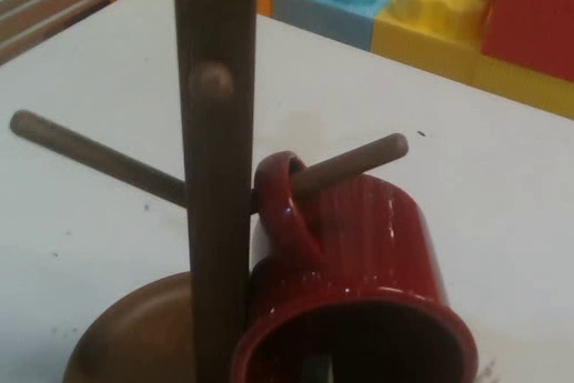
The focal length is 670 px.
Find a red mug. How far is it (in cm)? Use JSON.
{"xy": [346, 286], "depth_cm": 24.6}
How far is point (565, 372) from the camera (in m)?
0.397
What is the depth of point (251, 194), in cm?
25.0
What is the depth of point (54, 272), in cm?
39.5
